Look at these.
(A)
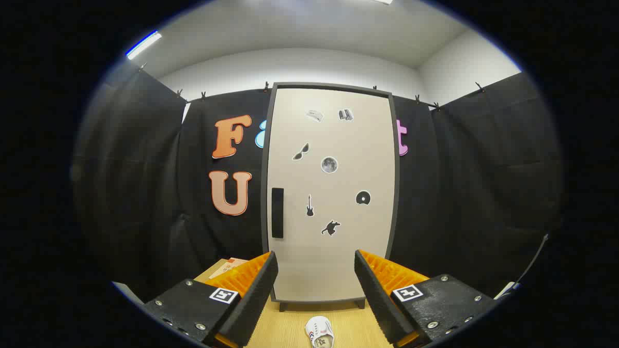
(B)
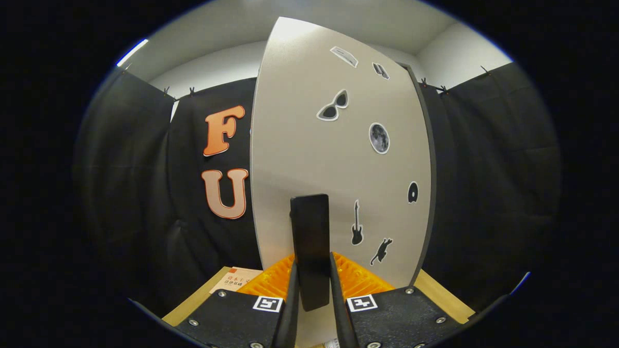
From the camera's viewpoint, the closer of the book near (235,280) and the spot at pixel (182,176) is the book near (235,280).
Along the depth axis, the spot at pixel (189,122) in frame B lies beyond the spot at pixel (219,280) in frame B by 0.269 m.
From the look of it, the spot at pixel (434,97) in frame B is 0.844 m from the camera.
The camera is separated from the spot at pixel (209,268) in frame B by 0.779 m.
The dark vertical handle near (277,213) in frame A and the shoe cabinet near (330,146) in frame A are 0.238 m apart.
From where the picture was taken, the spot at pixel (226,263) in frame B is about 0.819 m away.
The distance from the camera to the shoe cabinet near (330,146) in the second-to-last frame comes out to 0.435 m.
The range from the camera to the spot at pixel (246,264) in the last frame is 0.814 m.
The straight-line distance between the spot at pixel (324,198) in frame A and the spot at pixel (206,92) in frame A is 1.406 m.
